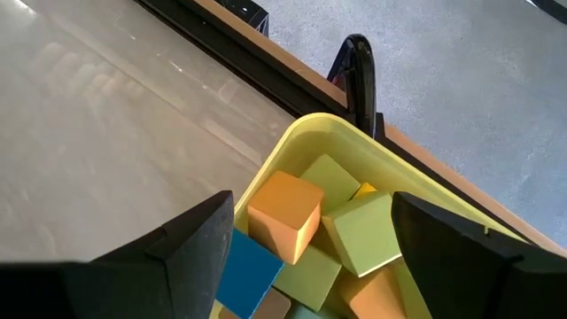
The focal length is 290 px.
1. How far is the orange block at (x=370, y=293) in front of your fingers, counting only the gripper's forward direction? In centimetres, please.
2.1 centimetres from the fingertips.
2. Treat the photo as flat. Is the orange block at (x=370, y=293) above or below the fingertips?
The orange block at (x=370, y=293) appears below the fingertips in the photo.
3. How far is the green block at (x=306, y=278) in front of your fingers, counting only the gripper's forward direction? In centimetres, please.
2.5 centimetres from the fingertips.
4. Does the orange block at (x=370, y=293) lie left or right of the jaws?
Going by the photo, right.
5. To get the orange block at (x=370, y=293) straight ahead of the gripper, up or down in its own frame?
Move the gripper down.
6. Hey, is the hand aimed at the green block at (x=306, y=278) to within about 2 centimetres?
no
